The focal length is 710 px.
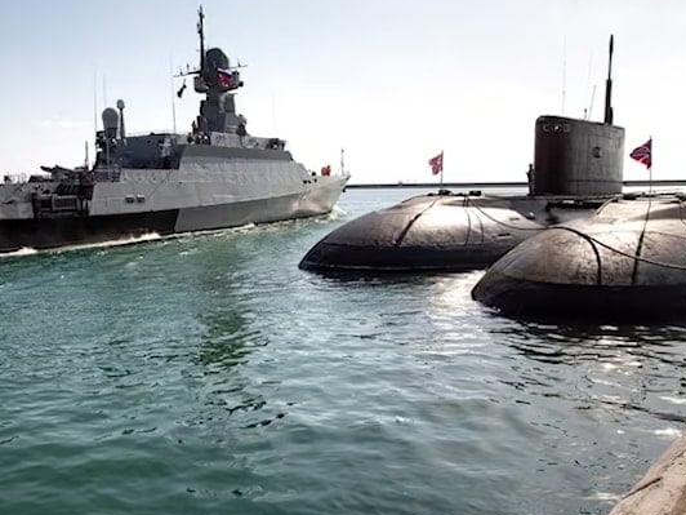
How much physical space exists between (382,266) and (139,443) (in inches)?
592

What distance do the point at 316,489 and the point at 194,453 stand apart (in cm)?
168

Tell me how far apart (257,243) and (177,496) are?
2865 cm

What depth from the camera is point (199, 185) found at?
133ft

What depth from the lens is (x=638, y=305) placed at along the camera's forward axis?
14.7 m

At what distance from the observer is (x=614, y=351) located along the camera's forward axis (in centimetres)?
1240

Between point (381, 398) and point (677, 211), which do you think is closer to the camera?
point (381, 398)

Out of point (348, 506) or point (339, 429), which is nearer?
point (348, 506)

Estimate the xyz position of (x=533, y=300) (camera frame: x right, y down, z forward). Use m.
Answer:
(3.87, 0.89, 15.26)

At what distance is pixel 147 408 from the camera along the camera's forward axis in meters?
9.33

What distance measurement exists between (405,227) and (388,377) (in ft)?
42.8

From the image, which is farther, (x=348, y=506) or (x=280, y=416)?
(x=280, y=416)

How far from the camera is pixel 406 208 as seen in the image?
2544 cm

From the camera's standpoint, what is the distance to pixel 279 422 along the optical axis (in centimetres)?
877

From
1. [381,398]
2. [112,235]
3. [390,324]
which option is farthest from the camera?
[112,235]

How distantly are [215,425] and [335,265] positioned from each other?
1450 cm

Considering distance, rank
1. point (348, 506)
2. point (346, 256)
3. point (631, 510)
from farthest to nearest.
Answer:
point (346, 256) > point (348, 506) > point (631, 510)

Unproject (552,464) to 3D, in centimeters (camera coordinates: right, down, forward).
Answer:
(212, 212, 756)

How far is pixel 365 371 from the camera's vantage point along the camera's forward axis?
11212mm

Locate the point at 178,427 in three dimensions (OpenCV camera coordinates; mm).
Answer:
(-2036, 2104, 8598)

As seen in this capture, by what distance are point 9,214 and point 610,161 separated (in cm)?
2488

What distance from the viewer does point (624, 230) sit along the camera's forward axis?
17.3m

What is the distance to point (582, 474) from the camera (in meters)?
7.33
